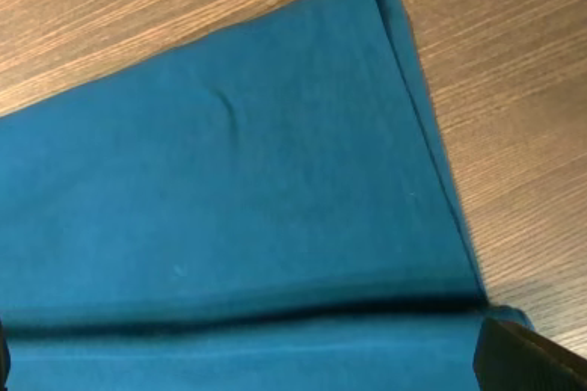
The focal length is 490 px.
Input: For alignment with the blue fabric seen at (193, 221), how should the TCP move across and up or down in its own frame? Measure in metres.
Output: The sideways and vertical offset from the gripper's axis to the blue fabric seen at (193, 221) is 0.042m to the left and 0.110m down.
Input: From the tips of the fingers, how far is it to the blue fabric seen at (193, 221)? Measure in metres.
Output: Distance from the claw tips to the blue fabric seen at (193, 221) is estimated at 0.252m.
